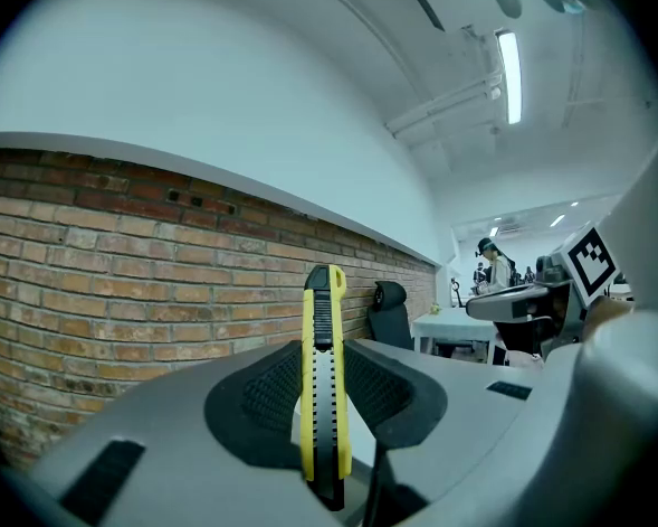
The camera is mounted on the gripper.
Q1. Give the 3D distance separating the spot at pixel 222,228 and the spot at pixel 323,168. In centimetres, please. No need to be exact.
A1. 46 centimetres

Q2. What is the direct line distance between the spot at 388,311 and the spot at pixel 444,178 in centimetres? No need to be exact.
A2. 306 centimetres

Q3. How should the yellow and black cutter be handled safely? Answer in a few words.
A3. Keep the blade retracted

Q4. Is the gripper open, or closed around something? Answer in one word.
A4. Closed

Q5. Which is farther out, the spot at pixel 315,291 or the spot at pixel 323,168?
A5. The spot at pixel 323,168

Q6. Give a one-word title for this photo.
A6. Grasp

